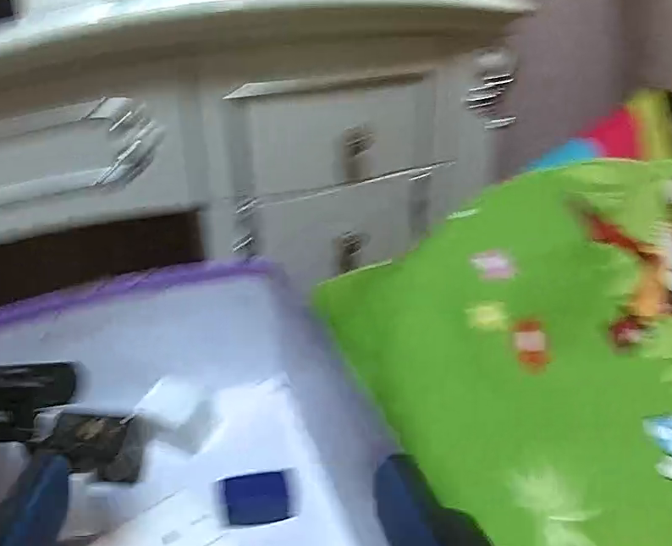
Give a pixel on any box, and its distance along the optical axis in m.
Answer:
(130, 298), 0.353 m
Find the dark blue square and give the pixel.
Answer:
(256, 498)
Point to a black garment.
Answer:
I can't find the black garment in this picture.
Camera-to-pixel (574, 347) range?
Answer:
Around 0.276 m.
If you measured from the camera, would pixel (353, 482) or pixel (623, 134) be closer?
Answer:
Closer: pixel (353, 482)
